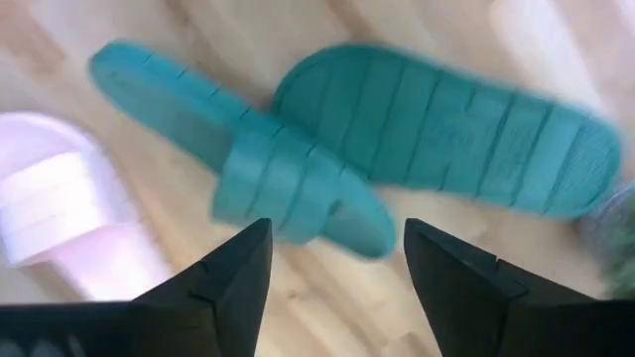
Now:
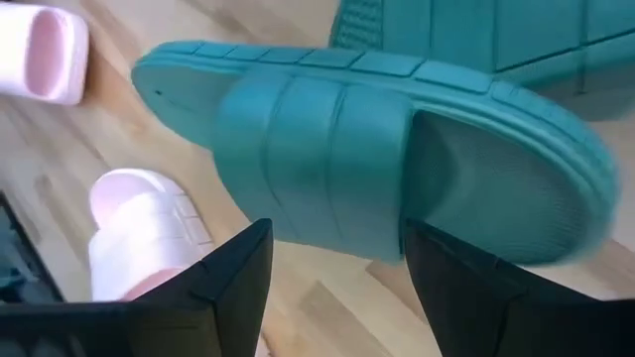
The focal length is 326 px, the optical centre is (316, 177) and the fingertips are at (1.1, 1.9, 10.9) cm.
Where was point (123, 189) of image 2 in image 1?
[31, 139]
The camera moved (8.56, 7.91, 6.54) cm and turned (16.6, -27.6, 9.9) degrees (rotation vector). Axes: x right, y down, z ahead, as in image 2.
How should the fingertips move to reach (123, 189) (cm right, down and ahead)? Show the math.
In image 1: (31, 139)
Lens distortion: small
Corrected for the turn = (31, 139) rotated by (-16.6, 27.6, -9.9) degrees = (240, 261)
Disparity in x = 240 - 123 = 117 px
Pixels from centre = 240 - 316 = -76 px
Depth = (focal length * move right - pixels from centre * move ahead) / disparity = (326 * 8.56 - (-76) * 6.54) / 117 = (2790.56 - (-497.04)) / 117 = 3287.6 / 117 = 28.1 cm
Right of the camera: about -16.9 cm
Down from the camera: about 1.1 cm
From the fingertips = (right, down, depth) - fingertips = (-16.9, 1.1, 28.1) - (1.1, 1.9, 10.9) = (-18.0, -0.8, 17.2) cm
Would closing now pinch that exact spot? no
